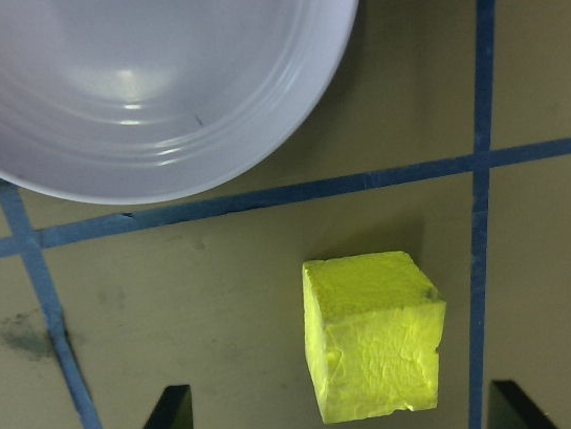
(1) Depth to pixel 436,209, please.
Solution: 26.9 centimetres.
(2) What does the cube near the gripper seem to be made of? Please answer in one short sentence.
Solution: It seems to be made of foam or a similar soft material with a wrinkled surface.
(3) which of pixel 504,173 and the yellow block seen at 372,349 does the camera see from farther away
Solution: Pixel 504,173.
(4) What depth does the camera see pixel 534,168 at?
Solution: 26.8 centimetres.
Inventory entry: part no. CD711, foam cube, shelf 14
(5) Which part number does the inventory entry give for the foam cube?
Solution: Part no. CD711
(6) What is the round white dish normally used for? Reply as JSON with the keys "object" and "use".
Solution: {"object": "round white dish", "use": "holding or serving food"}
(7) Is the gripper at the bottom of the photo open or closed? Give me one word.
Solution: Open
